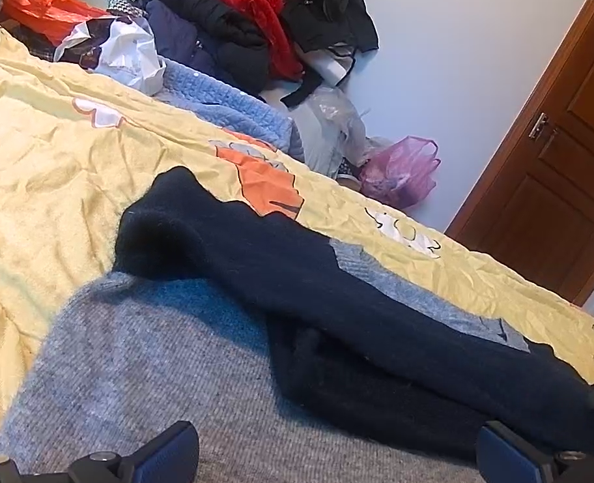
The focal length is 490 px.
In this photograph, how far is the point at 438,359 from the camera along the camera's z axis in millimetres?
244

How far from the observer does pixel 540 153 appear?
2.13 meters

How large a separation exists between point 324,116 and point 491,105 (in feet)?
3.03

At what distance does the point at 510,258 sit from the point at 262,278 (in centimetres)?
233.6

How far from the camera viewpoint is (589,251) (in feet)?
7.37

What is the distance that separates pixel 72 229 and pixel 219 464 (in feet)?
0.49

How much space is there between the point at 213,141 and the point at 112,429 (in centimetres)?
41.1

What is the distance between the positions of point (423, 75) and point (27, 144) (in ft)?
6.93

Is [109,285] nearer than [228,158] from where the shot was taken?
Yes

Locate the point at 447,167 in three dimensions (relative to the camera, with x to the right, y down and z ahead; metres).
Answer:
(0.714, -0.367, 2.252)

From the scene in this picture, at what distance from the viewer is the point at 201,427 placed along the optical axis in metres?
0.16

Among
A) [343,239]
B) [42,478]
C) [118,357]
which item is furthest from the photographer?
[343,239]

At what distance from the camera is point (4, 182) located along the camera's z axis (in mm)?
240

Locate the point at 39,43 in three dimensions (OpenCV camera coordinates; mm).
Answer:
(-415, -330, 662)

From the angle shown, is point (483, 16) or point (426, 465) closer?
point (426, 465)

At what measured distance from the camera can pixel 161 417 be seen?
0.15 meters

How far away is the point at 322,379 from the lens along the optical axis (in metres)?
0.20

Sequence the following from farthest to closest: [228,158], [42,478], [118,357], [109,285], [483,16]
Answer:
[483,16], [228,158], [109,285], [118,357], [42,478]

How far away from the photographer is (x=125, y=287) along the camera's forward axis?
0.668 feet

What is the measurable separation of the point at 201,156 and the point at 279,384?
0.875ft

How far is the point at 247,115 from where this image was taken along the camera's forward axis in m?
0.79

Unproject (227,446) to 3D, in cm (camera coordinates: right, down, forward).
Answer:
(-2.5, 7.1, 15.9)
